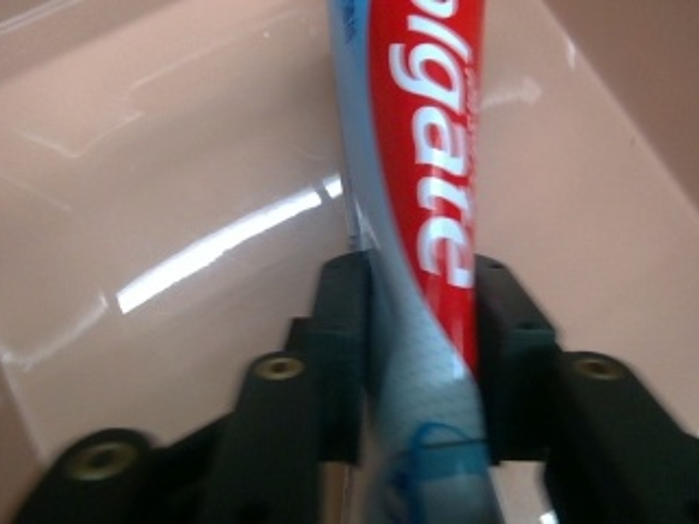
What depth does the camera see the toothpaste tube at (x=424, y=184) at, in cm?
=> about 8.2 cm
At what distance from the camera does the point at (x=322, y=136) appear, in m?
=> about 0.177 m
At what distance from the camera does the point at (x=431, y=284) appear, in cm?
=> about 8.1 cm
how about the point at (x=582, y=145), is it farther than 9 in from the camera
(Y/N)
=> N
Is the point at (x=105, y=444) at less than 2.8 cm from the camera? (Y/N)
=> N
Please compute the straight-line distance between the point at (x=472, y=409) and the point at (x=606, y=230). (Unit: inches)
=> about 4.8 in
